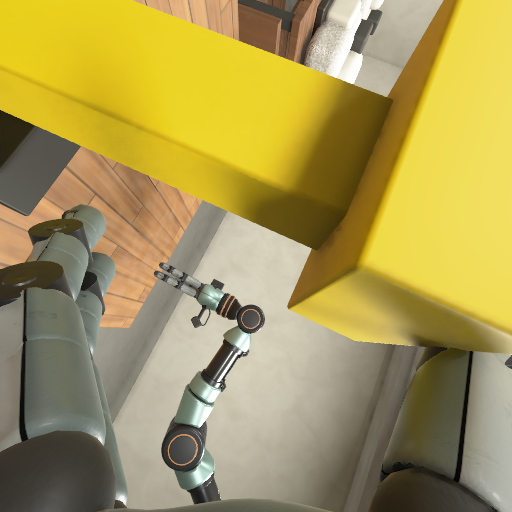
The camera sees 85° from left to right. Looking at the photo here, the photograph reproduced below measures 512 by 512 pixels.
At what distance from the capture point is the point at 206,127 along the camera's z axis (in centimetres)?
9.2

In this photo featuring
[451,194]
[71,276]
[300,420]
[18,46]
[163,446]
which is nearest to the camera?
[451,194]

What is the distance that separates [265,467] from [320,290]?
13.348 feet

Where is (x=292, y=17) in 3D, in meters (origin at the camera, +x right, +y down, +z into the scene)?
(0.206, -1.346, 1.562)

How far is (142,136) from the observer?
97mm

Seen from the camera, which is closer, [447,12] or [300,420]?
[447,12]

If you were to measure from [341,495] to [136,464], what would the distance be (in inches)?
95.71

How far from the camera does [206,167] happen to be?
97 mm

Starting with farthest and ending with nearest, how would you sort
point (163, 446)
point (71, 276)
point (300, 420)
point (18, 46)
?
point (300, 420) > point (163, 446) > point (18, 46) > point (71, 276)

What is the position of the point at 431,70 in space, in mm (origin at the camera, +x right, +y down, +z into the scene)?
(40, -42, 63)

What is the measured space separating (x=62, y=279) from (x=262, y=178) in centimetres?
6.2

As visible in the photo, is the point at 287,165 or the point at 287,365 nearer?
the point at 287,165

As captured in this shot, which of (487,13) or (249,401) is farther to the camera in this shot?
(249,401)

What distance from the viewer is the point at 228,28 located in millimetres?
741

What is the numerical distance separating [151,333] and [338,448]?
2.717 metres

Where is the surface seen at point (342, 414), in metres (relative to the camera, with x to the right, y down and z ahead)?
(1.079, 1.978, 3.453)

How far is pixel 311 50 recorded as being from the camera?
174.5 cm

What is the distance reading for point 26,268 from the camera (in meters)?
0.072

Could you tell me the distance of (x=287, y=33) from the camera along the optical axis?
344.8cm

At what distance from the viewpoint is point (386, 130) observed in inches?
3.24

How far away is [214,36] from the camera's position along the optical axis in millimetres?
103

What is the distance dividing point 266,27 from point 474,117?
149.1 cm

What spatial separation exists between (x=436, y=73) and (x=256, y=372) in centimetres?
382.2
